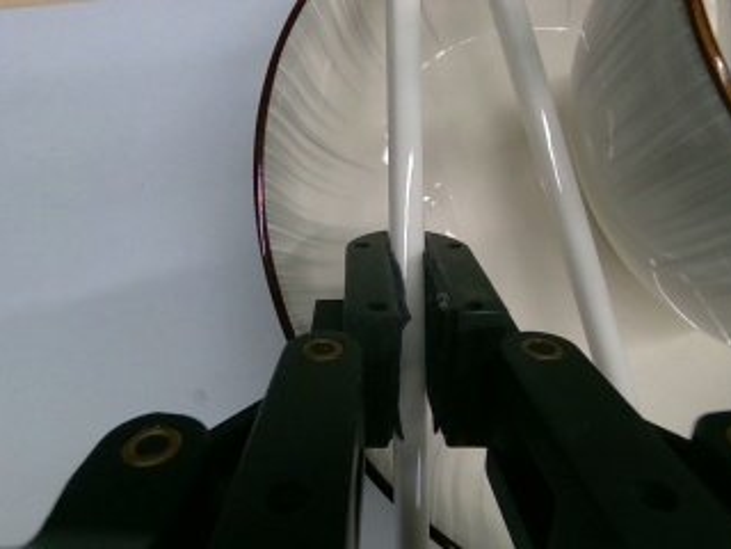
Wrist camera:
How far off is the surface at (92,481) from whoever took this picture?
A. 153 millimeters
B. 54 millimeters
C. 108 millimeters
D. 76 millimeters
B. 54 millimeters

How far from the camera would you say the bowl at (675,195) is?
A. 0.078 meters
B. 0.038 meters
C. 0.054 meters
A. 0.078 meters

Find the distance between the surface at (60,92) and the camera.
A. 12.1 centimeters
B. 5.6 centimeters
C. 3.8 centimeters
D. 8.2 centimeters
A. 12.1 centimeters

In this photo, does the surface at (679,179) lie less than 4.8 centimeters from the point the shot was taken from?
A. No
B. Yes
A. No

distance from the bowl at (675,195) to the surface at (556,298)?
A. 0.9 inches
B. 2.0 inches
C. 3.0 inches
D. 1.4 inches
B. 2.0 inches

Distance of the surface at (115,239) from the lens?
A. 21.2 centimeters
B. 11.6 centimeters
B. 11.6 centimeters

